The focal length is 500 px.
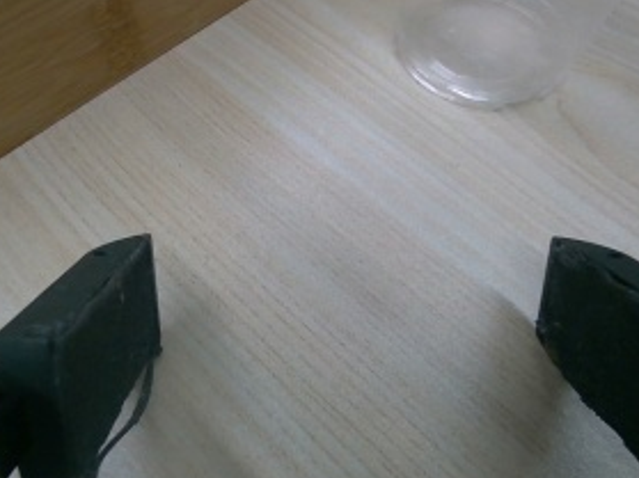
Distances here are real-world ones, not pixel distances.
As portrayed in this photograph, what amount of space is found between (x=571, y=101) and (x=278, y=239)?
0.291ft

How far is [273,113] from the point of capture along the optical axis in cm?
13.1

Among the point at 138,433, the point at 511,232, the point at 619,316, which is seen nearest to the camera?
the point at 619,316

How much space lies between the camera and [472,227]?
116 mm

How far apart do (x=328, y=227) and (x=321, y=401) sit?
0.127 ft

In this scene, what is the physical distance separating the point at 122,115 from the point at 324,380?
0.282ft

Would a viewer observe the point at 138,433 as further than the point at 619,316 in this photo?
Yes

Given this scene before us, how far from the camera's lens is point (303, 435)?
94mm

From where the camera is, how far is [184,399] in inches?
3.78

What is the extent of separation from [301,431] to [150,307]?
0.121 ft

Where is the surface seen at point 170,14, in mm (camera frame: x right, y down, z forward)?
(-41, -61, 133)

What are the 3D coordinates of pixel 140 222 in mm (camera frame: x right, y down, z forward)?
(-41, -4, 114)

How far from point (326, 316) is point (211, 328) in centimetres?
2.4

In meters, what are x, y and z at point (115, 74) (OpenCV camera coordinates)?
(-0.055, -0.044, 0.131)

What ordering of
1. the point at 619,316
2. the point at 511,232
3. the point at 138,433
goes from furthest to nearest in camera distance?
the point at 511,232, the point at 138,433, the point at 619,316

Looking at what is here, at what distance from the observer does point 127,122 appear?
0.128 meters

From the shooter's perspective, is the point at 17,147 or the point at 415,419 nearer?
the point at 415,419

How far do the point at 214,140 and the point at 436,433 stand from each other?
85 mm

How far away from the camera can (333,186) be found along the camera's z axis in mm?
120

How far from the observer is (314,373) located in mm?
99

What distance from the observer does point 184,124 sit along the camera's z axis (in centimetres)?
12.8

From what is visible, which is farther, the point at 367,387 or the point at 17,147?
the point at 17,147

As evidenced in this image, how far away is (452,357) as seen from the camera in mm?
101
